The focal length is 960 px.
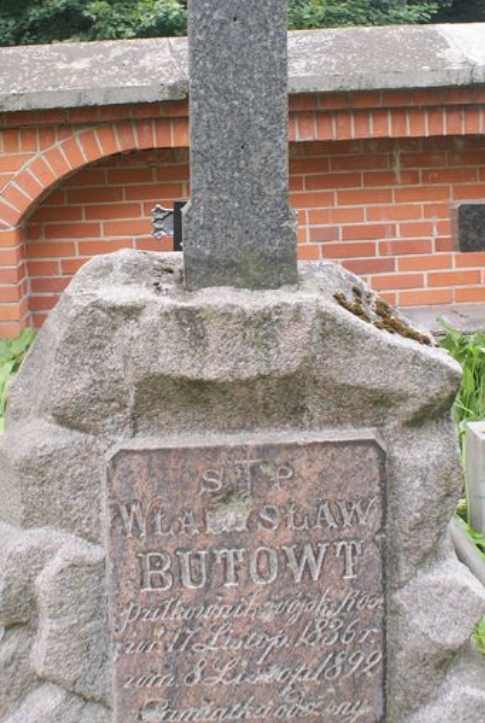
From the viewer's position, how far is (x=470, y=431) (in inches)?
143

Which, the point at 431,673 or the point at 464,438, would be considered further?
the point at 464,438

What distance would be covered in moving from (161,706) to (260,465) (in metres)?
0.56

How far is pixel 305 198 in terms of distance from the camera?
477 cm

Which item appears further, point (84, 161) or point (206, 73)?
point (84, 161)

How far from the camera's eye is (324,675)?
212 cm

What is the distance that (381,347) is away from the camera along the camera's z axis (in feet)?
6.53

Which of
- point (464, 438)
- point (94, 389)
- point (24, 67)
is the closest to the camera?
point (94, 389)

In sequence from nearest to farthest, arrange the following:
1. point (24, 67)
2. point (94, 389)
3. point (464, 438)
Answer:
point (94, 389) → point (464, 438) → point (24, 67)

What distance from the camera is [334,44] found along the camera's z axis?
4.60 meters

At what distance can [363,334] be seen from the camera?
198 cm

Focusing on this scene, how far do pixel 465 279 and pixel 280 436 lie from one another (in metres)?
3.15

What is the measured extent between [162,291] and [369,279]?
9.67 ft

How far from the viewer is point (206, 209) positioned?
2.07m

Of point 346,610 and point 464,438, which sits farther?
point 464,438

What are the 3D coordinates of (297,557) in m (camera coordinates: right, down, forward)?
(0.12, 0.41, 2.09)

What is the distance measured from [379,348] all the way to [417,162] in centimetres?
305

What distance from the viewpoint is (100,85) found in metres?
4.20

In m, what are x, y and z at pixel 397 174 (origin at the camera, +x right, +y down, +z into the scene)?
(0.78, -0.95, 4.81)

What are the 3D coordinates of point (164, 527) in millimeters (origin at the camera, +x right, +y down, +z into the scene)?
(-165, 347, 2042)

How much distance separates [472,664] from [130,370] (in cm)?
102

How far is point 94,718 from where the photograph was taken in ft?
6.98

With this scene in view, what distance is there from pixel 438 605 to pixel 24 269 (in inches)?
122
